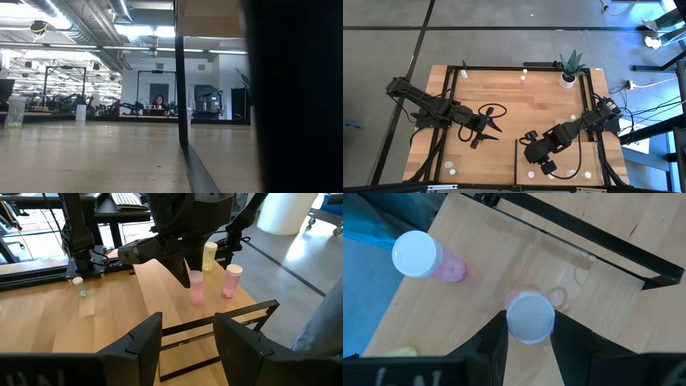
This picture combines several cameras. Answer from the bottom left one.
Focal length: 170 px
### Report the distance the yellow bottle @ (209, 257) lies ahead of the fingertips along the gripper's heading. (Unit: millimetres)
Around 279 millimetres.

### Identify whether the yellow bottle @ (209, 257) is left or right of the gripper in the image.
Right.

